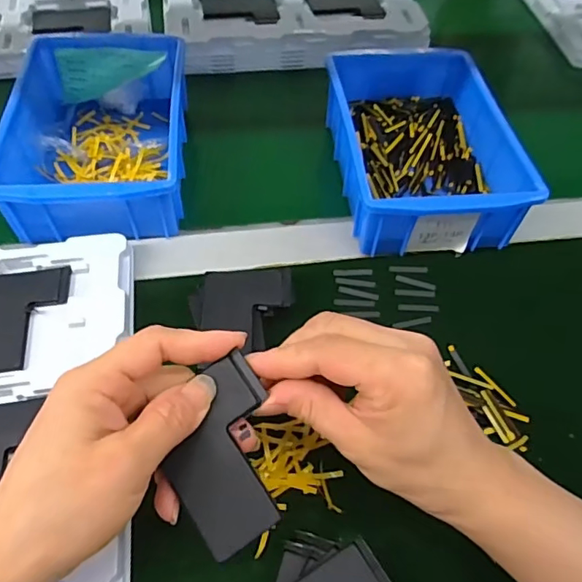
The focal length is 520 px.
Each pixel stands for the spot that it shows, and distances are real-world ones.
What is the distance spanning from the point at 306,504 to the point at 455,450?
107 millimetres

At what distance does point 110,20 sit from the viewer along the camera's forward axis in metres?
0.574

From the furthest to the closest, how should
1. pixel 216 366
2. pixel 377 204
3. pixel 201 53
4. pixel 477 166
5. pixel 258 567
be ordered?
pixel 201 53 > pixel 477 166 > pixel 377 204 > pixel 258 567 > pixel 216 366

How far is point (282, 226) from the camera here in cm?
42.7

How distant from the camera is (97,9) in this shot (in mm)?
588

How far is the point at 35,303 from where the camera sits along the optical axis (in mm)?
360

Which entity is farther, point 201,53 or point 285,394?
point 201,53

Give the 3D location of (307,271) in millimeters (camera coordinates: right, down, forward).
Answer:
(12, -15, 396)

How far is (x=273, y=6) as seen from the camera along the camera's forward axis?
1.897 ft

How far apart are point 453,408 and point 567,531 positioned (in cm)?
7.7

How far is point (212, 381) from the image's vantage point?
24.9 centimetres

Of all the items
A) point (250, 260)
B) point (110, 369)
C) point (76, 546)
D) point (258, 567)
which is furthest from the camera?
point (250, 260)

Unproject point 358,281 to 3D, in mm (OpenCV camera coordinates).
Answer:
(51, -7, 393)

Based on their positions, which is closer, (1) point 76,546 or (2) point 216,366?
(1) point 76,546

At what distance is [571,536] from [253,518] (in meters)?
0.143

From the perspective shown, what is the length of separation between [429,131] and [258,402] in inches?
13.63

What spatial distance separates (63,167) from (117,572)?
32.3 centimetres

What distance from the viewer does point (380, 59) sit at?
1.580 feet

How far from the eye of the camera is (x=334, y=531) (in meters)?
0.290

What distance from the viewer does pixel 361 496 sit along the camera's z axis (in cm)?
29.8

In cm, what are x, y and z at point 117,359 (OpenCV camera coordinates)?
(-7.6, 3.0, 23.0)

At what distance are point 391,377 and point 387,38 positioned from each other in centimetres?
45.3

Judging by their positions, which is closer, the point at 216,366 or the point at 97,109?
the point at 216,366
